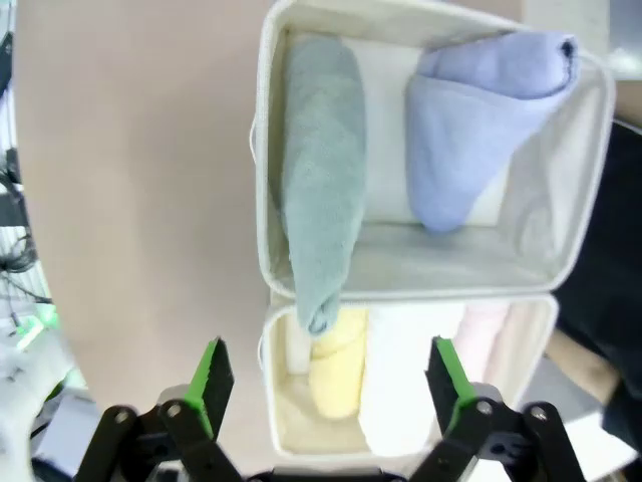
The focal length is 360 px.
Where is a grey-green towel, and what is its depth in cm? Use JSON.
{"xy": [322, 192], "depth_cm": 23.9}
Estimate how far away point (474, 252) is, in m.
0.36
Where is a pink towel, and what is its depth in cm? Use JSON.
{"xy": [480, 332], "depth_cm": 39.1}
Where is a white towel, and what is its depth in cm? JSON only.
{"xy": [406, 377], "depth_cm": 34.0}
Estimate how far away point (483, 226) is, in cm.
41.4
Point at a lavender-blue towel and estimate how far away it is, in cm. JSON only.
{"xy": [470, 121], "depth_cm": 23.7}
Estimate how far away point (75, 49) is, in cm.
28.7
